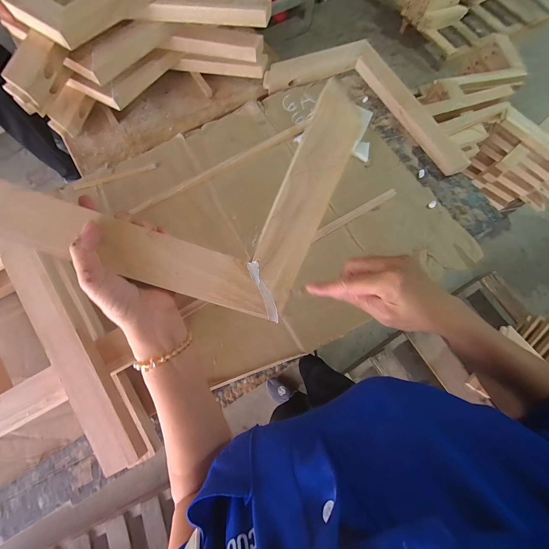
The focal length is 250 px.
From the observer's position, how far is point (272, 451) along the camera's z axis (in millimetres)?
214

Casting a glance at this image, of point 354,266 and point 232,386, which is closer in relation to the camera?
point 354,266

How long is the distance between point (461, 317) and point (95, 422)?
491 millimetres

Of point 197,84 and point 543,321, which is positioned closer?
point 197,84

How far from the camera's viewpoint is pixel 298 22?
68.70 inches

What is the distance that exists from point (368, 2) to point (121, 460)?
258.8cm

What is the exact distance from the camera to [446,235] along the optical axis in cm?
54.7

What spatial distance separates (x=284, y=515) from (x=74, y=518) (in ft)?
4.39

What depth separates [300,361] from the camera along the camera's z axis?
3.645 ft

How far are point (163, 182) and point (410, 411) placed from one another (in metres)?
0.61

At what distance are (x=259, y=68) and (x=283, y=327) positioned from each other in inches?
25.63

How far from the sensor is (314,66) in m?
0.65

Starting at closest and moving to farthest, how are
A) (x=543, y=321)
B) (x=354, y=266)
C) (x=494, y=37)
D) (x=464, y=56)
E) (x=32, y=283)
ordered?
(x=354, y=266) < (x=32, y=283) < (x=543, y=321) < (x=494, y=37) < (x=464, y=56)

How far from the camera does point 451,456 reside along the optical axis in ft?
0.58

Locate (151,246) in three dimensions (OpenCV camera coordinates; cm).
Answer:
(-12.5, -2.8, 25.3)

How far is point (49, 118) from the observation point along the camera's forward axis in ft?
1.88

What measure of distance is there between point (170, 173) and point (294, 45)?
6.531 ft

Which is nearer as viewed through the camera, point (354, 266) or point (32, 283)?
point (354, 266)

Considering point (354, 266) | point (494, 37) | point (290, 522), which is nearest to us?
point (290, 522)

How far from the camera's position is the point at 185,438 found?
268mm

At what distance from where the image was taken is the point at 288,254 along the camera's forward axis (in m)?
0.29

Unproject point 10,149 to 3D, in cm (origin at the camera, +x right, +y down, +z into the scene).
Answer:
(-170.3, -80.6, 160.5)

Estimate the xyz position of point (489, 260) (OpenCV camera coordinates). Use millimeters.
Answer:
(1108, -72, 1280)
